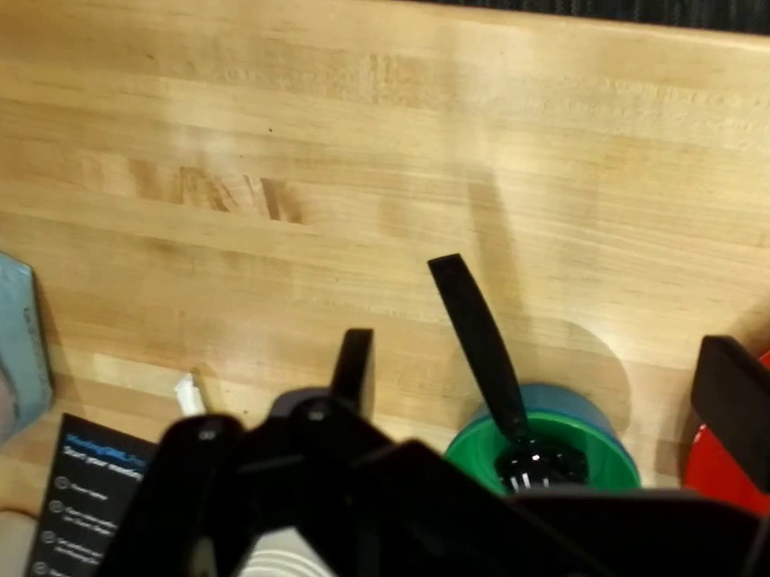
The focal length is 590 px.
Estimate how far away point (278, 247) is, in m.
0.383
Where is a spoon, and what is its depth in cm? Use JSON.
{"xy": [541, 462], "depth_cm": 35.7}
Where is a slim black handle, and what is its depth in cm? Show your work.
Location: (480, 339)
Endpoints: (465, 355), (502, 339)
Span in the image = √((502 - 465)² + (355 - 339)²) = 40 px
True span ≈ 2.0 cm
Distance = focal length × true span / span in the image = 590 × 2.0 / 40 = 29.5 cm
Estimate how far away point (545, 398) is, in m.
0.349
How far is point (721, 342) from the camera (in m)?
0.150
